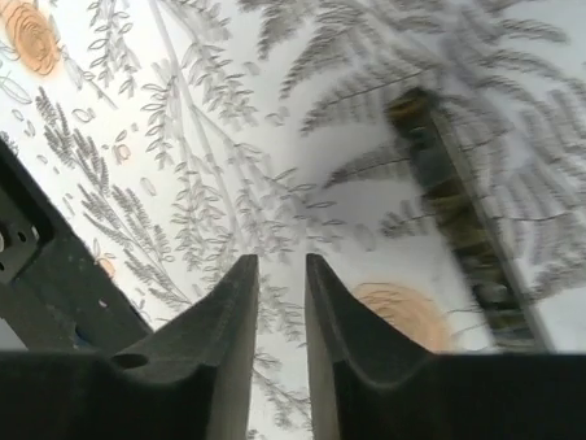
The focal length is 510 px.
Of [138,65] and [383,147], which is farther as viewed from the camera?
[138,65]

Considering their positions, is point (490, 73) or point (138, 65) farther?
point (138, 65)

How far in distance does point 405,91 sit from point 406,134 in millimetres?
11

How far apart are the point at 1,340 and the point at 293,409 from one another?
23.3 centimetres

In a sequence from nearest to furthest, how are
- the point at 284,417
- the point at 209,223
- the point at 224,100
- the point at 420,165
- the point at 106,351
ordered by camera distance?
the point at 420,165 → the point at 224,100 → the point at 209,223 → the point at 284,417 → the point at 106,351

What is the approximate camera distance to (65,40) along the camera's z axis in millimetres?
186

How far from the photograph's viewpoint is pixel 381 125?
141mm

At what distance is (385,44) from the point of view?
13.1 centimetres

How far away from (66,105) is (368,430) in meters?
0.193

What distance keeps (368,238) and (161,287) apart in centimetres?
10.6

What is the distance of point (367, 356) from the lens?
0.257 feet

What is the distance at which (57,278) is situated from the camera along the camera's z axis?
0.266 m

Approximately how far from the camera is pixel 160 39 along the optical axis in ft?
0.541

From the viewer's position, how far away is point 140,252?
0.721ft

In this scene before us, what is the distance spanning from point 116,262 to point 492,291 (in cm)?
16.4

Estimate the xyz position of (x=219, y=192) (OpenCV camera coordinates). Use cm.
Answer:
(-2.6, -1.0, 18.2)

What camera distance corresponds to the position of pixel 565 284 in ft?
0.446

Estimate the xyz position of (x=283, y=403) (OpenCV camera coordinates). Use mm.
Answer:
(-4, 77, 218)

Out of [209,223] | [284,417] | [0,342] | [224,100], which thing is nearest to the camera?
[224,100]

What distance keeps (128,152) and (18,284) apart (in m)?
0.149

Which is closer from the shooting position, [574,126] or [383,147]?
[574,126]

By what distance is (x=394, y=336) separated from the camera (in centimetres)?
8.9

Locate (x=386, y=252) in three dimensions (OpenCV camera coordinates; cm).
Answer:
(2.9, 1.0, 15.9)
